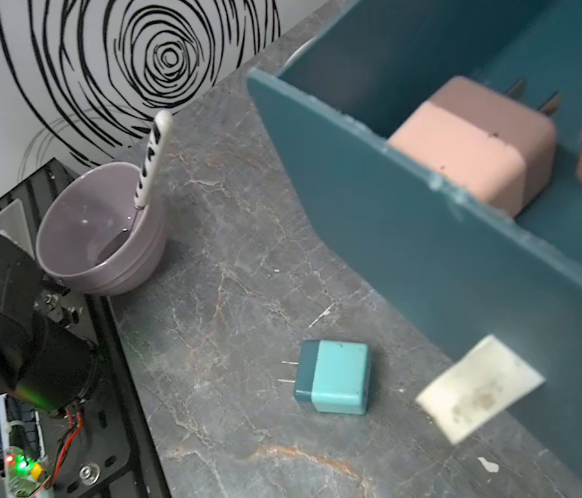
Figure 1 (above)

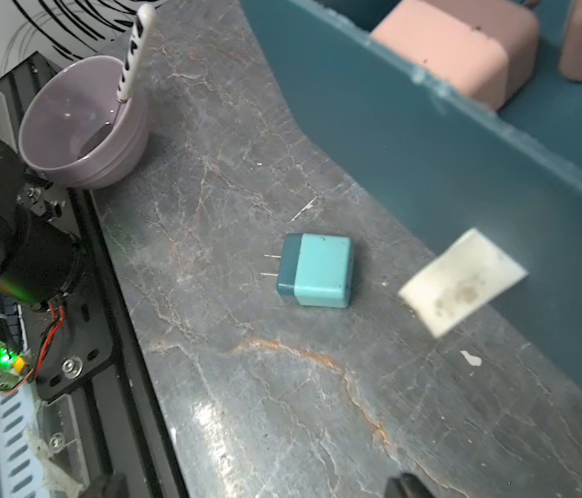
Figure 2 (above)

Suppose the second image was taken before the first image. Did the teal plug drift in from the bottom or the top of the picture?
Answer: The top.
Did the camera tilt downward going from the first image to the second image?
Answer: Yes.
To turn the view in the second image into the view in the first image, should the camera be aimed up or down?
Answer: Up.
